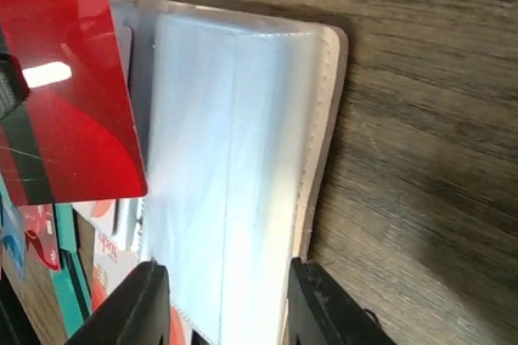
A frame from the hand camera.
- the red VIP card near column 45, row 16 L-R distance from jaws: left by 58 mm
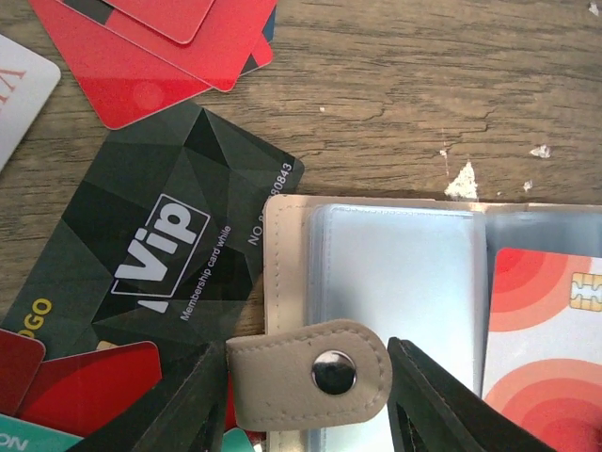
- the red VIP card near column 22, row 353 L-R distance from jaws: left by 70 mm
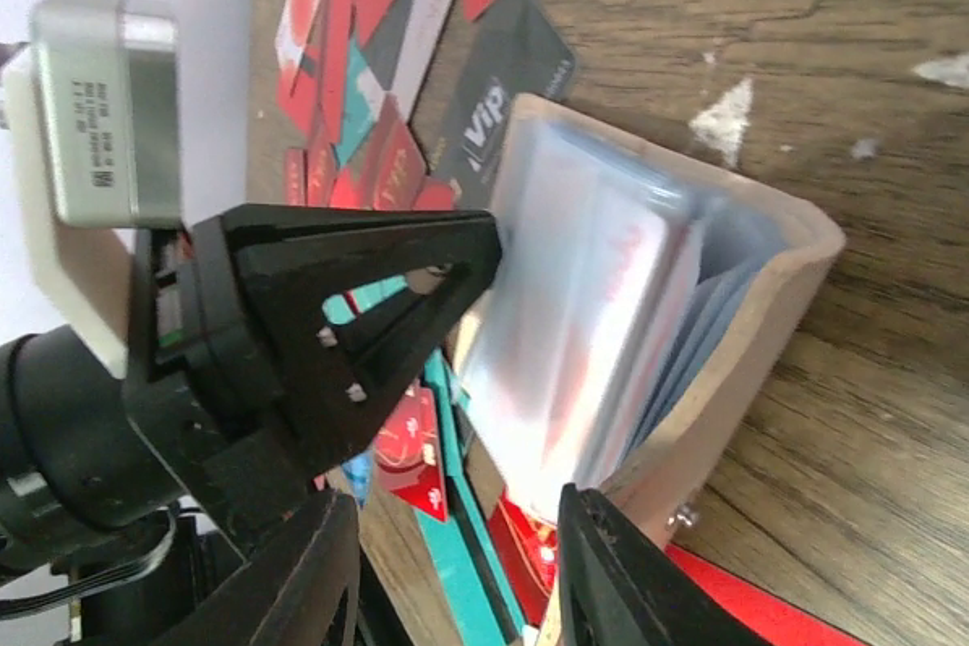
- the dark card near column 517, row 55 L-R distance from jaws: right by 19 mm
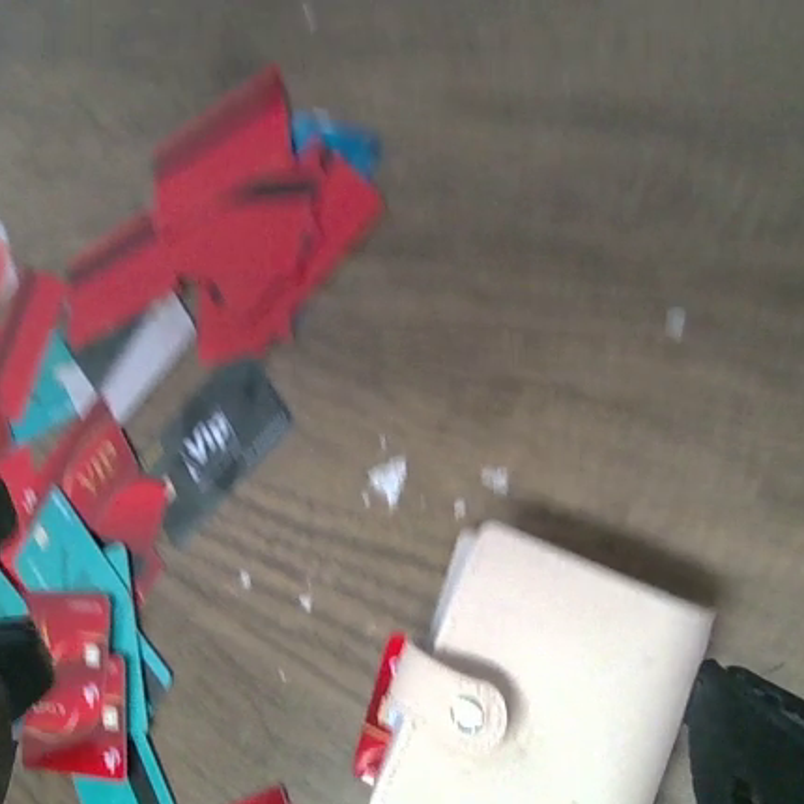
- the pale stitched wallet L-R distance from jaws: right by 56 mm
